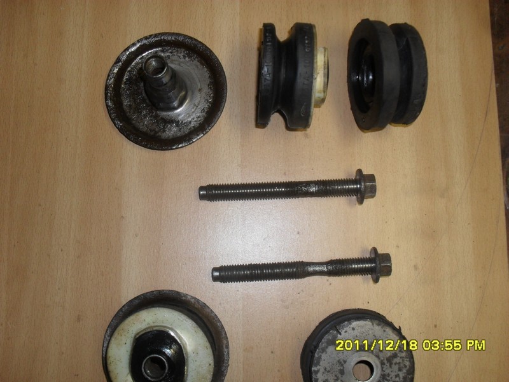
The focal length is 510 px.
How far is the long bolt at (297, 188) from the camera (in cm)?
34.2
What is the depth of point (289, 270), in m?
0.323
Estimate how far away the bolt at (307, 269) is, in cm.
33.5
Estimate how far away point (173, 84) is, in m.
0.312
